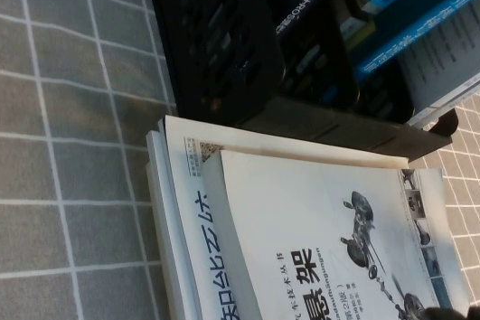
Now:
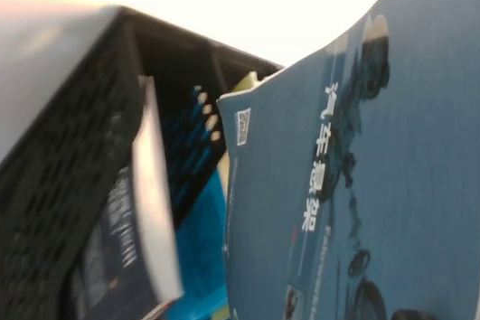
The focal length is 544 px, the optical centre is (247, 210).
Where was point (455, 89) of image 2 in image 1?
out of view
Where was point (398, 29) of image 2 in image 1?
out of view
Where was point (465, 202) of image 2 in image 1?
out of view
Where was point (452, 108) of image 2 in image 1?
out of view
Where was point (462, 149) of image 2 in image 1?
out of view
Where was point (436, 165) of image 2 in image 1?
out of view
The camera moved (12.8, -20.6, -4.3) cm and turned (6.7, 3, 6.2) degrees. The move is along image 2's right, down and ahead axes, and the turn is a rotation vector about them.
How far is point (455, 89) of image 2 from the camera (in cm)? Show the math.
Match in image 1: out of view, so can't triangulate
Estimated depth: about 12.3 cm
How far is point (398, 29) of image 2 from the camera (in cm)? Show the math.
Match in image 1: out of view, so can't triangulate
Estimated depth: about 14.9 cm
